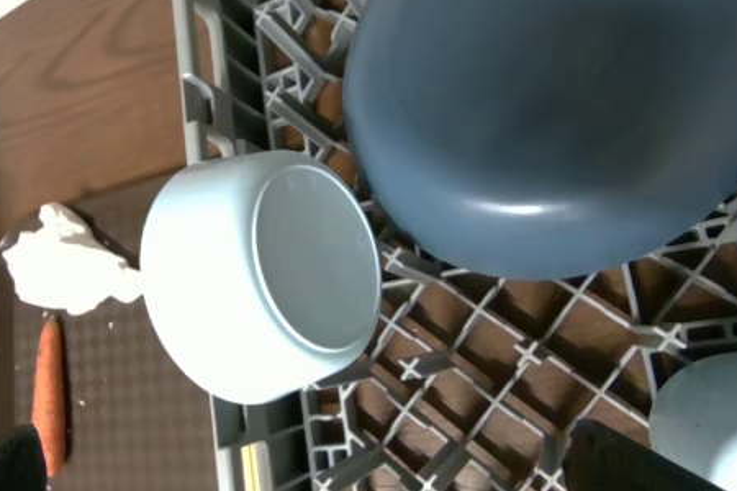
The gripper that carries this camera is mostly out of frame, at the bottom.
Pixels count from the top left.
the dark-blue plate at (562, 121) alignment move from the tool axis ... 102 mm to the right and 38 mm up
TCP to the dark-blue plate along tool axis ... 153 mm
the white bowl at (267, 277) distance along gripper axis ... 104 mm
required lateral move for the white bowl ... left
